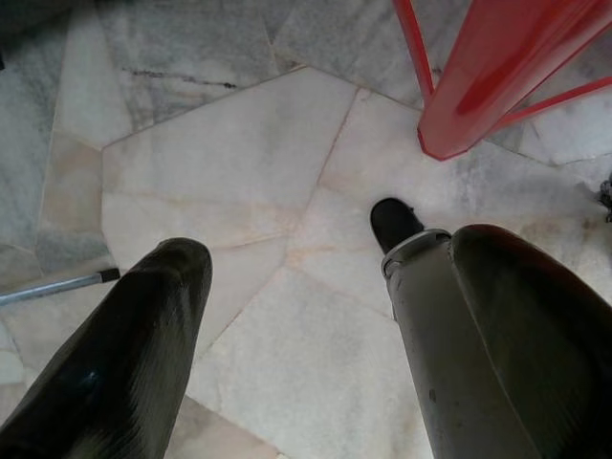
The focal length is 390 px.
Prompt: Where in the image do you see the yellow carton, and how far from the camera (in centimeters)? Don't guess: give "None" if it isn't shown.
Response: None

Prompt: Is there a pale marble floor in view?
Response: yep

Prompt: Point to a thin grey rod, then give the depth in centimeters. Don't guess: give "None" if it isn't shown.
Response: (53, 287), 78cm

